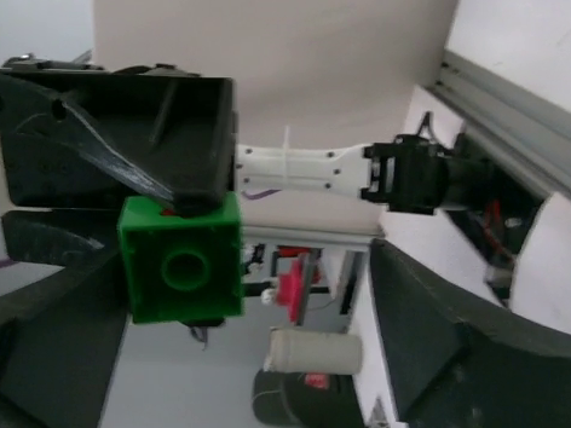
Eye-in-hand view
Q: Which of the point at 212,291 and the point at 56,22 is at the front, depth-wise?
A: point at 212,291
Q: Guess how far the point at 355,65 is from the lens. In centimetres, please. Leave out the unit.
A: 77.1
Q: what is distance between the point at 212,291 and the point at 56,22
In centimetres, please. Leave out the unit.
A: 225.2
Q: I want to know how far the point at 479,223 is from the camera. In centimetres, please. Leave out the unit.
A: 58.3
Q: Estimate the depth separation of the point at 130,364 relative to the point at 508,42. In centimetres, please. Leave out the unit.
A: 232.1
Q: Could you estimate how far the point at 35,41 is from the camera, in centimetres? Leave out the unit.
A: 200.0
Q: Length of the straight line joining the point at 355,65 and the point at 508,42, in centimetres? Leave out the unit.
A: 26.8
